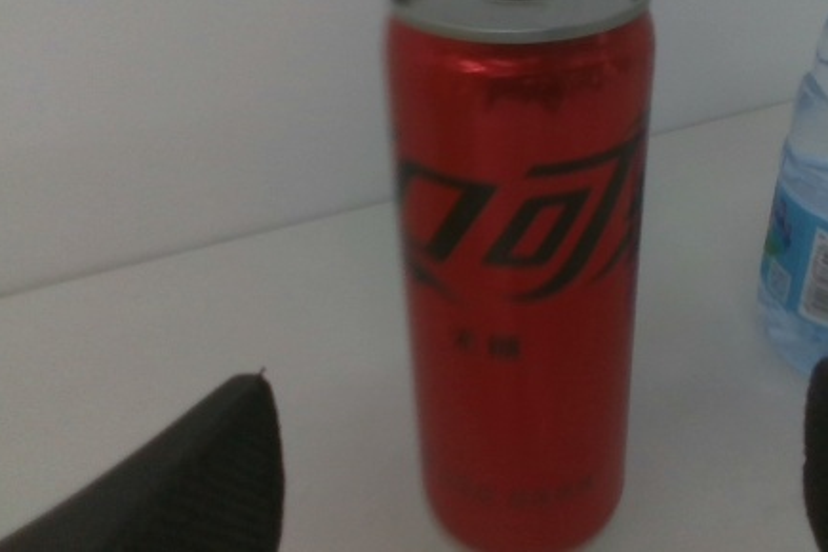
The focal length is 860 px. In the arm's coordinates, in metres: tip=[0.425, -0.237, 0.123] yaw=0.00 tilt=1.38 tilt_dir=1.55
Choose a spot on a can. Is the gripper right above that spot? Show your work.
Can: at (516, 248)
Going straight down, the gripper lands: below the picture
Error right in the picture ≈ -0.002 m
Error up in the picture ≈ 0.052 m
Picture right, in the arm's axes = (cos(yaw), sin(yaw)) = (cos(0.00), sin(0.00)) = (1.000, 0.000)
Picture up, in the arm's axes = (-sin(yaw), cos(yaw)) = (0.000, 1.000)
Move = error right * picture right + error up * picture up = -0.002 * (1.000, 0.000) + 0.052 * (0.000, 1.000) = (-0.002, 0.052) m
Target = tip + move = (0.425, -0.237) + (-0.002, 0.052) = (0.423, -0.185) m
Distance to move = sqrt((-0.002)^2 + 0.052^2) = 0.052 m
Lined up (within 0.02 m)? 0.052 >= 0.02, so no
